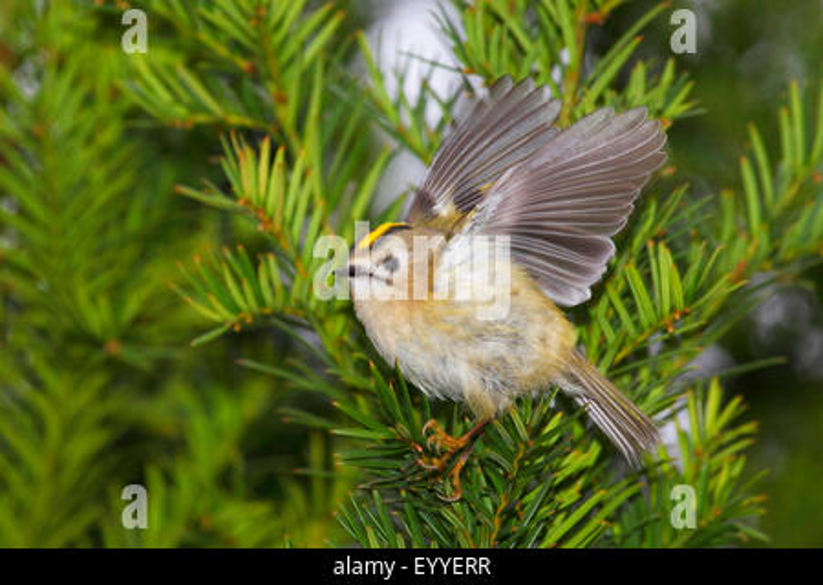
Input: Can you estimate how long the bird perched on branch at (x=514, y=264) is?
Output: It's 90 millimetres long.
